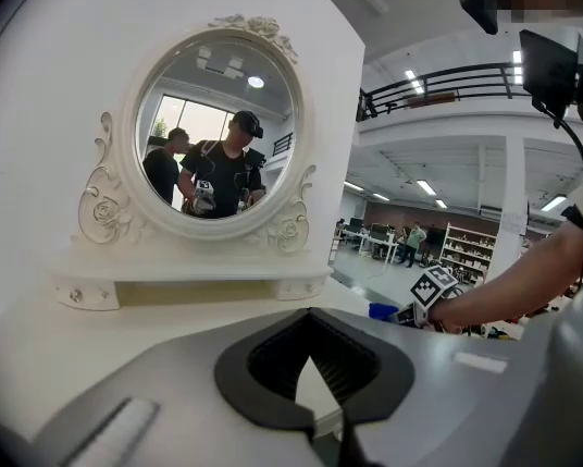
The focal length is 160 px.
For the log: distance between the surface at column 330, row 327 and the surface at column 248, row 286? In centimeters, please. 44.6 centimeters.
What's the camera's distance to the surface at column 256, row 307? In centimeters, please. 39.9 centimeters.
Quick one: depth of the surface at column 248, row 286? In centimeters, please. 48.6 centimeters.
camera to the surface at column 202, row 318 longer than camera to the surface at column 330, row 327? (Y/N) Y.
dist the surface at column 433, row 218 to the surface at column 256, row 307? In centimeters, please. 656.4 centimeters.
Checking: how far is the surface at column 433, row 218 from my camera right now? In centimeters, please. 454.8 centimeters.
